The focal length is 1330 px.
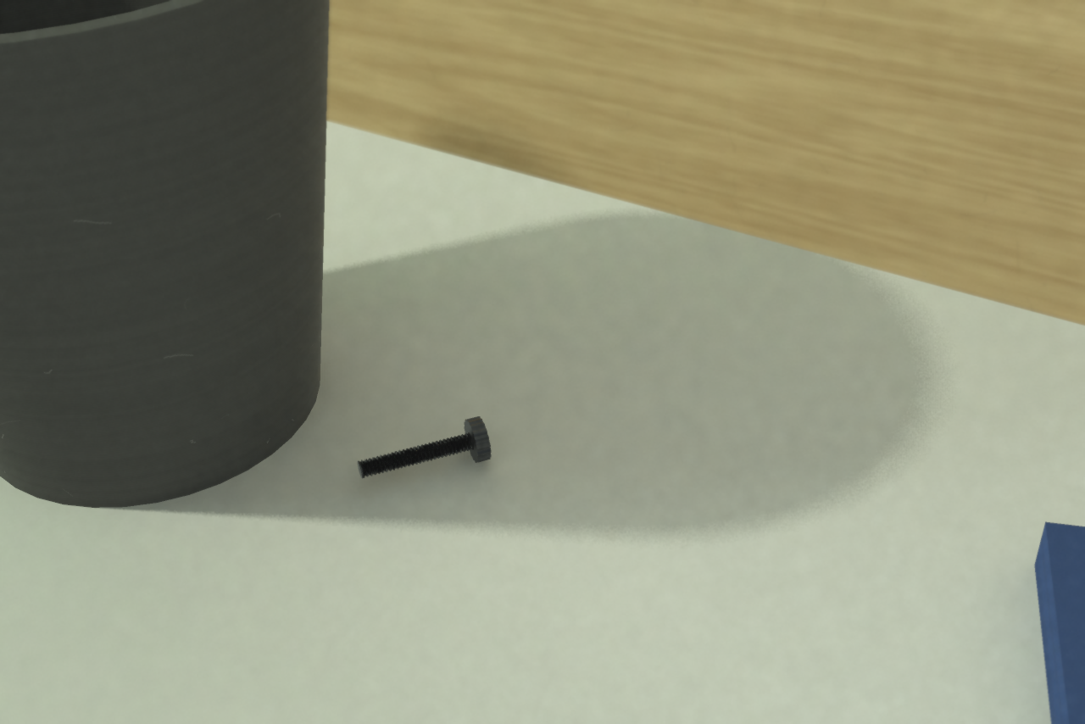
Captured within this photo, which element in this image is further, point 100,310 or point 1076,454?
point 1076,454

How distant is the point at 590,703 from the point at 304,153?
3.42 inches

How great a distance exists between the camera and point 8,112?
0.157 metres

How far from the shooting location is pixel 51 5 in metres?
0.222

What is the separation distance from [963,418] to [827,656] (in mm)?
59

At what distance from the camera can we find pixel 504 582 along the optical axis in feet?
0.626

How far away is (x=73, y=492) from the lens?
0.205 meters

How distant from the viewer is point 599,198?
282mm

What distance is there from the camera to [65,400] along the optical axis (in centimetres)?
19.0

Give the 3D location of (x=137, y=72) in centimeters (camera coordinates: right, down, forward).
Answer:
(-4.9, -3.5, 15.9)

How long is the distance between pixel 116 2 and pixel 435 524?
105 millimetres

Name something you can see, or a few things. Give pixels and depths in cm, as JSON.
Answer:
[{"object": "bolt", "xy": [433, 450], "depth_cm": 20.9}]

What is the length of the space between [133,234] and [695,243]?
12.5 centimetres

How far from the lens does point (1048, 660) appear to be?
17.3 cm

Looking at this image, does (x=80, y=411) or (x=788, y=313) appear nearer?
(x=80, y=411)

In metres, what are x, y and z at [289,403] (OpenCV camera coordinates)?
(-0.041, 0.007, 0.214)

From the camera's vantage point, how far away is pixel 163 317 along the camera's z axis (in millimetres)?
184

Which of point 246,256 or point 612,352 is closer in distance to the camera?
point 246,256
